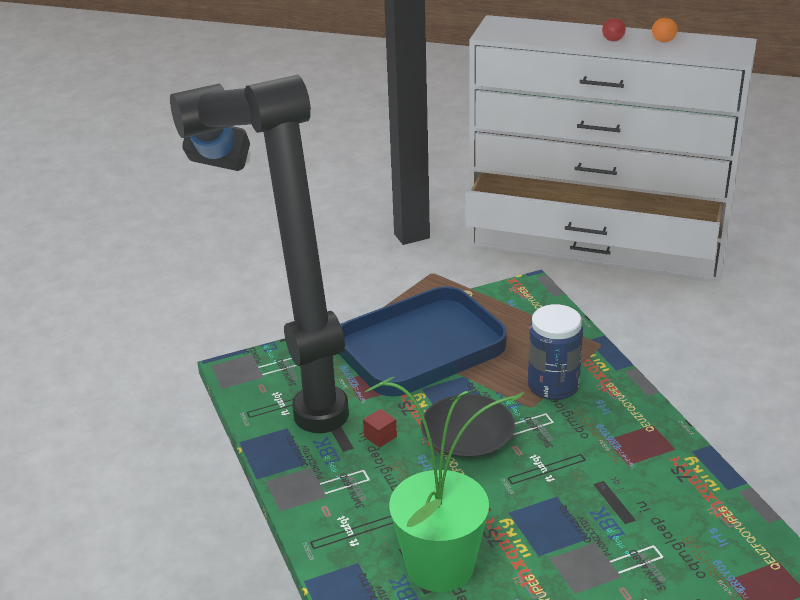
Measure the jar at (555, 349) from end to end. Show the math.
Actual size ≈ 15.1 cm
Opposite edges: (553, 399), (557, 304)
Apparent size = √((557 − 553)² + (399 − 304)²) = 95 px
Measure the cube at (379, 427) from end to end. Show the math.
Actual size ≈ 4.9 cm
Opposite edges: (371, 414), (388, 441)
Apparent size = √((388 − 371)² + (441 − 414)²) = 32 px
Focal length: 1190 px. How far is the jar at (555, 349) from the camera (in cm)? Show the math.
Distance = focal length × actual size ÷ apparent size = 1190 × 15.1 ÷ 95 = 189.1 cm
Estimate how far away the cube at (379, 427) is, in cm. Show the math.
Distance = focal length × actual size ÷ apparent size = 1190 × 4.9 ÷ 32 = 182.2 cm
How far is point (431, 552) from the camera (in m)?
1.51
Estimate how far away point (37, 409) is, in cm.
314.4
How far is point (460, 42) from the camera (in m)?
5.04
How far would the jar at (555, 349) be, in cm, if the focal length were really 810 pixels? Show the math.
Distance = focal length × actual size ÷ apparent size = 810 × 15.1 ÷ 95 = 128.7 cm
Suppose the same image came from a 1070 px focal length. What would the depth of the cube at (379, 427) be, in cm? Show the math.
Distance = focal length × actual size ÷ apparent size = 1070 × 4.9 ÷ 32 = 163.8 cm
